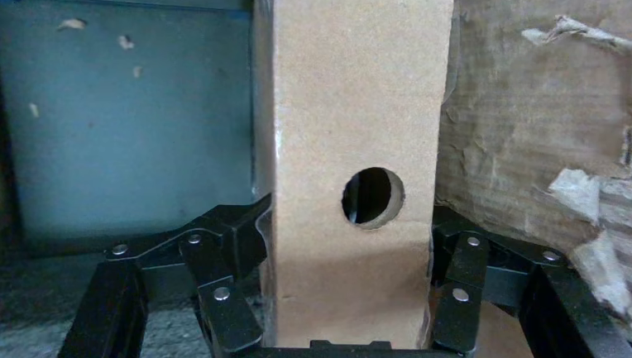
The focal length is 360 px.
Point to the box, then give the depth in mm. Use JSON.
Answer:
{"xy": [356, 140], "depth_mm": 112}

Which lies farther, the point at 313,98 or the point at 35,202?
the point at 35,202

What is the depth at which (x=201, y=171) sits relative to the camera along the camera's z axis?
0.910ft

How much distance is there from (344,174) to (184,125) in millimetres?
190

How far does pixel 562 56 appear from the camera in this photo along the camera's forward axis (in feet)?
0.38

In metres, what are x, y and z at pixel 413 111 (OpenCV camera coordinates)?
(0.030, -0.021, 0.113)

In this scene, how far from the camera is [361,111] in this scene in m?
0.11

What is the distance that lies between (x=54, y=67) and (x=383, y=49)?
237 millimetres

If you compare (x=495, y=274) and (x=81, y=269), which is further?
(x=81, y=269)

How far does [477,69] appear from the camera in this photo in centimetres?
14.7

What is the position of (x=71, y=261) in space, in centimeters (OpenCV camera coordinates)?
(-17.0, 5.7, 24.7)

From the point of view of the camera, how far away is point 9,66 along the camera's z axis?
0.23 metres

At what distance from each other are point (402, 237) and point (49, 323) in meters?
0.18

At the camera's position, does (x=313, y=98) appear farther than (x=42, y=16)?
No

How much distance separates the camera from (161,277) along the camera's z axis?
101 mm

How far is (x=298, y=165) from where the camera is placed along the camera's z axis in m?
0.11

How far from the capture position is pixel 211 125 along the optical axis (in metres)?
0.27

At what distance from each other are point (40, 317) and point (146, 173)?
0.372ft
